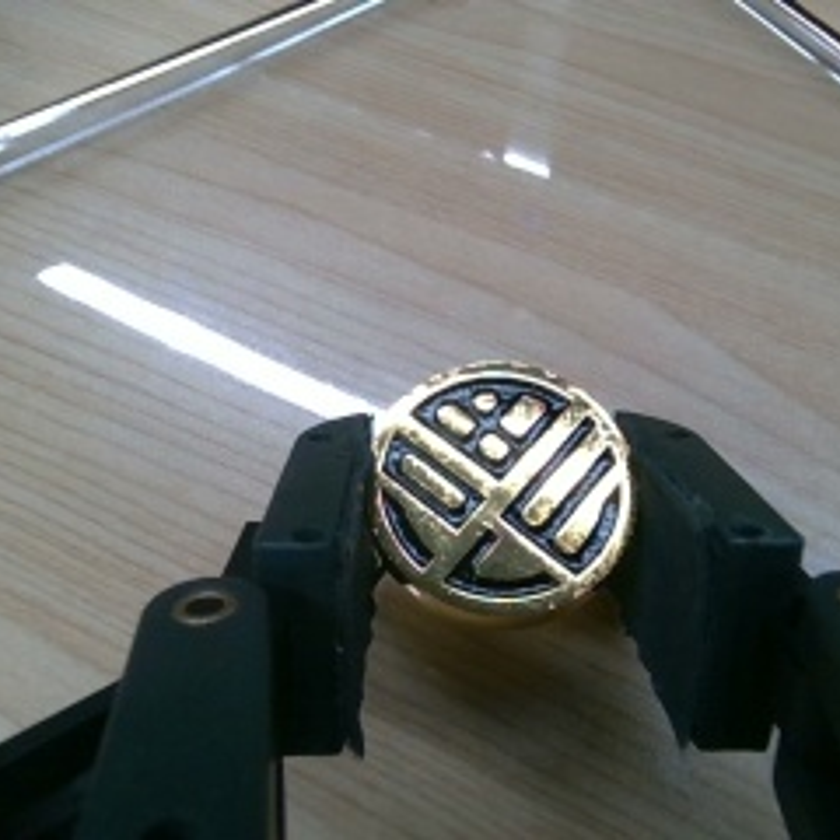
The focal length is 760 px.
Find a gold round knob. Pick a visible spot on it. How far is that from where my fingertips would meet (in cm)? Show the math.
Where the fingertips would meet: at (485, 464), depth ≈ 11.2 cm
Gold round knob: at (502, 498), depth ≈ 8.7 cm
Ahead = object depth - fingertip depth = 8.7 - 11.2 = -2.5 cm
Right of the fingertips ≈ 0.0 cm
Down from the fingertips ≈ 0.2 cm
Straight-line distance = √(ahead² + right² + down²) = √((-2.5)² + 0.0² + 0.2²) = 2.5 cm
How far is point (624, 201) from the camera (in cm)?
14.9
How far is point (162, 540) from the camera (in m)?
0.120
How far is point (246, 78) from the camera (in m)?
0.169
